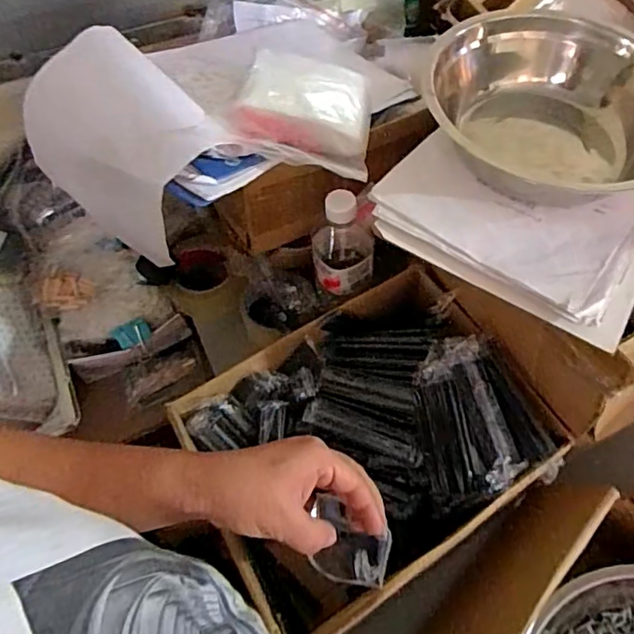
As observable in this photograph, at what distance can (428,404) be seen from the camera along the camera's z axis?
0.56m

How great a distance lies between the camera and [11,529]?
0.998 ft

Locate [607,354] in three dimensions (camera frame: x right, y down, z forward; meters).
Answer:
(0.237, 0.029, 0.429)

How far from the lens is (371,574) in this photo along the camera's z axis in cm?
41.5

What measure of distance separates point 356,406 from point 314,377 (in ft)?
0.18

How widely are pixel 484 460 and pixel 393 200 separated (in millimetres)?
257

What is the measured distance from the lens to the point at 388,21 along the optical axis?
0.71m

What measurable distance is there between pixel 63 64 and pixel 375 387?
0.44 metres

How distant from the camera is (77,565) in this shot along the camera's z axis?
30.6cm

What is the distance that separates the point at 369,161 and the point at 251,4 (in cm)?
28.5

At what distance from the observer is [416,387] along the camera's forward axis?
1.843ft

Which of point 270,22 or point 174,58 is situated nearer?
point 174,58

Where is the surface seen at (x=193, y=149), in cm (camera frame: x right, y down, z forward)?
(-10.3, -14.8, 48.6)

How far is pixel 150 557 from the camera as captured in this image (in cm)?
34.1

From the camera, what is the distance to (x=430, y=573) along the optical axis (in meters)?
0.60

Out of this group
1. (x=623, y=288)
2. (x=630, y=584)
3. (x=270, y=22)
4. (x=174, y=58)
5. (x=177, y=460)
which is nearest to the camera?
(x=177, y=460)

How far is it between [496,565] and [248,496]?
293 mm

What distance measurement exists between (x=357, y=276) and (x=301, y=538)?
29.7cm

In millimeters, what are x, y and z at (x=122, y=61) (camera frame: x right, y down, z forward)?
(-182, -248, 536)

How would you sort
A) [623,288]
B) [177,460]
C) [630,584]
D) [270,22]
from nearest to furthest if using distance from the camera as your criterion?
1. [177,460]
2. [623,288]
3. [630,584]
4. [270,22]

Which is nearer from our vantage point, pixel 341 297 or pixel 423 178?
pixel 423 178

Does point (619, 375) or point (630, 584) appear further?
point (630, 584)

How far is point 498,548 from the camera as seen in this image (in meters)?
0.55
